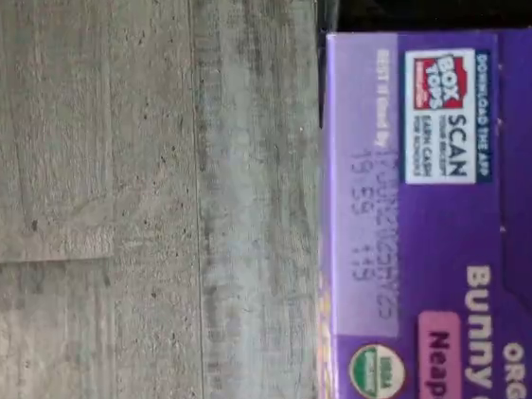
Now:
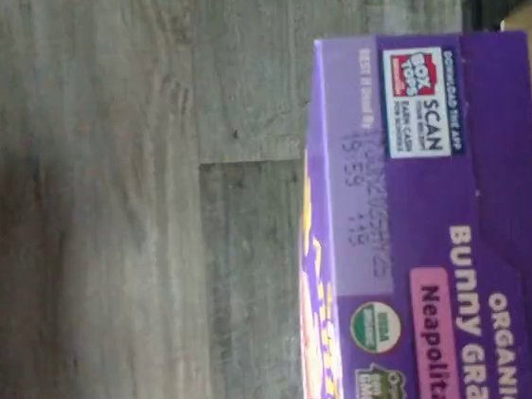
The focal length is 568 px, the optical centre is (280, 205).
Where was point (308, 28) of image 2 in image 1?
[127, 94]
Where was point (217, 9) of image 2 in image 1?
[18, 72]
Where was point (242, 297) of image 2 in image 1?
out of view
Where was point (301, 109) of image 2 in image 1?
[117, 194]
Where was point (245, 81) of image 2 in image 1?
[49, 160]
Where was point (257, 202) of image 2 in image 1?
[58, 311]
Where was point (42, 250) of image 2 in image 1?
out of view
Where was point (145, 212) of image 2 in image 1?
out of view
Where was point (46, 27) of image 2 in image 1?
out of view
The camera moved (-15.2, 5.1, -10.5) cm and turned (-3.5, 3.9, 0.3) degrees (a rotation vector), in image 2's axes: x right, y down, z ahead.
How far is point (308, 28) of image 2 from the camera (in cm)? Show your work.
Same point in image 1: (127, 94)
Lens distortion: small
Without the rotation = (127, 94) rotated by (3.5, -3.9, -0.3) degrees = (81, 56)
Disparity in x = 81 - 308 = -227 px
Pixels from centre = 81 - 280 = -199 px
Depth = (focal length · move right - pixels from centre · move ahead) / disparity = (568 · (-15.2) - (-199) · (-10.5)) / (-227) = (-8633.6 - 2089.5) / (-227) = -10723.1 / (-227) = 47.2 cm
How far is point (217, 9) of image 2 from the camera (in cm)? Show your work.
Same point in image 1: (18, 72)
Lens distortion: small
Without the rotation = (18, 72) rotated by (3.5, -3.9, -0.3) degrees = (-36, 31)
Disparity in x = -36 - 217 = -253 px
Pixels from centre = -36 - 280 = -316 px
Depth = (focal length · move right - pixels from centre · move ahead) / disparity = (568 · (-15.2) - (-316) · (-10.5)) / (-253) = (-8633.6 - 3318) / (-253) = -11951.6 / (-253) = 47.2 cm
